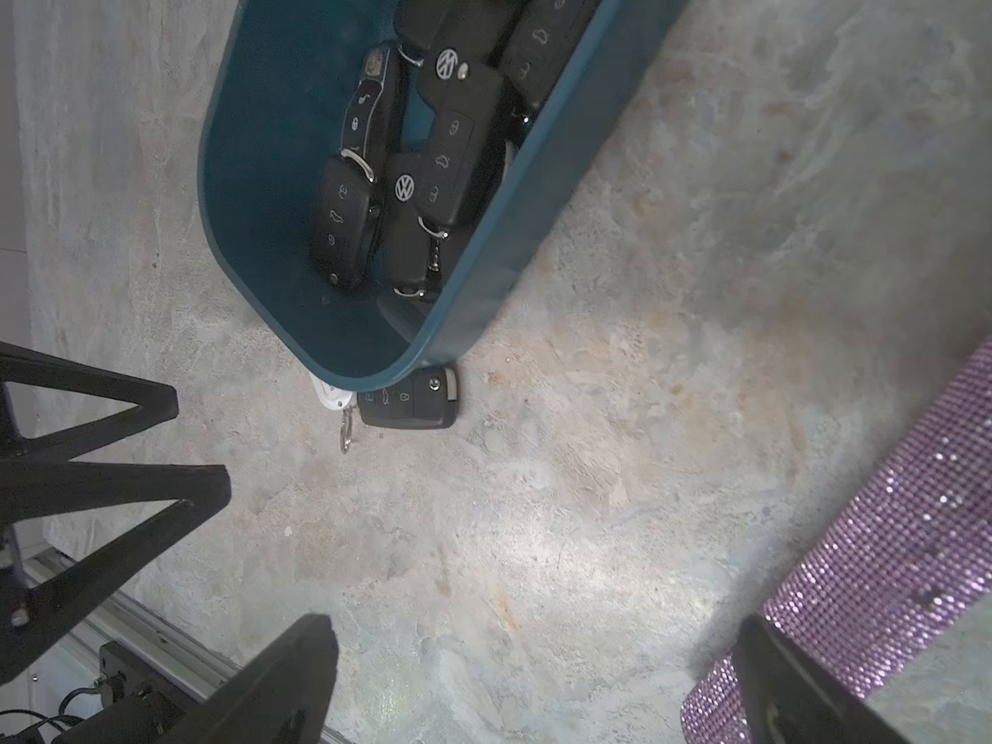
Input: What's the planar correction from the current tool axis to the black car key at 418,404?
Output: left 7 cm, then down 2 cm
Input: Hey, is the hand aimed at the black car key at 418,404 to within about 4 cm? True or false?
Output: false
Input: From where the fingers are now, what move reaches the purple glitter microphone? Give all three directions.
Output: right 13 cm, then up 0 cm, then forward 3 cm
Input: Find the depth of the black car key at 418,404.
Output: 23 cm
